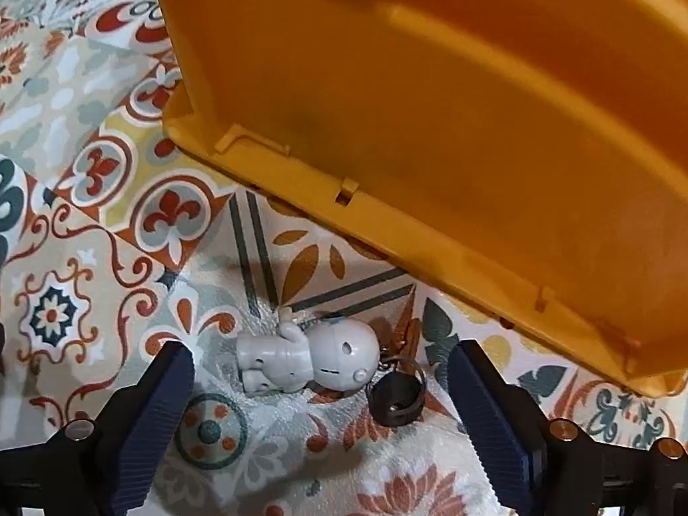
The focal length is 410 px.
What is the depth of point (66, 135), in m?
0.197
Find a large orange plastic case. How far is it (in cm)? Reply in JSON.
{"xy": [479, 80], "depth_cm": 7.5}
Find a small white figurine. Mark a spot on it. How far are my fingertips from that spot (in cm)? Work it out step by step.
Where the fingertips would meet: at (321, 353), depth ≈ 12.9 cm
Small white figurine: at (306, 358), depth ≈ 13.4 cm
Forward = object depth - fingertip depth = 13.4 - 12.9 = 0.5 cm
Right of the fingertips ≈ -0.5 cm
Down from the fingertips ≈ 0.3 cm
Distance = sqrt(forward^2 + right^2 + down^2) = sqrt(0.5^2 + (-0.5)^2 + 0.3^2) = 0.8 cm
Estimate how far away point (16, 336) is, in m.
0.156
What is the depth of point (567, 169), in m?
0.085
